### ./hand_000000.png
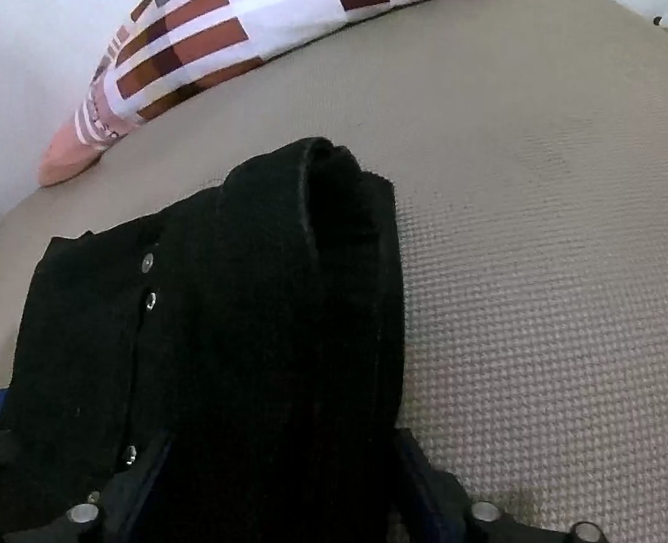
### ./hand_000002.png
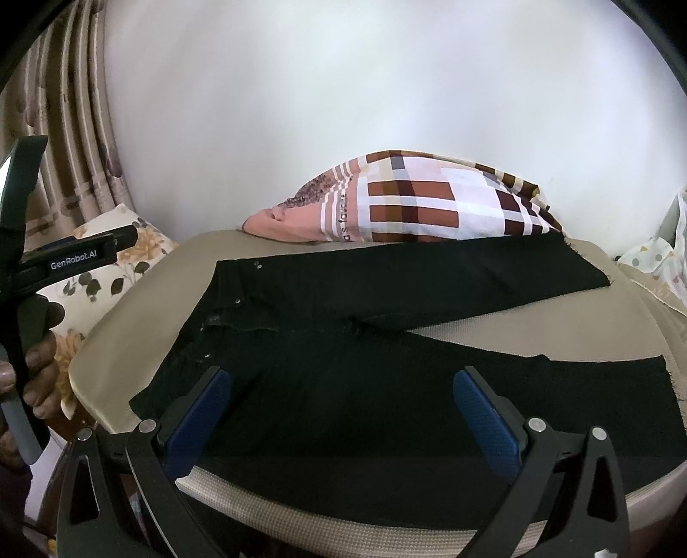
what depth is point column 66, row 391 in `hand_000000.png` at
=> 15.2 centimetres
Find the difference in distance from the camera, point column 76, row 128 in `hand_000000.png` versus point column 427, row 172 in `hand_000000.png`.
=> 23.0 centimetres
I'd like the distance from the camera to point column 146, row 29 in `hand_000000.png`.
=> 38.3 centimetres
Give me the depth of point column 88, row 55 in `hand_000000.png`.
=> 51.8 centimetres
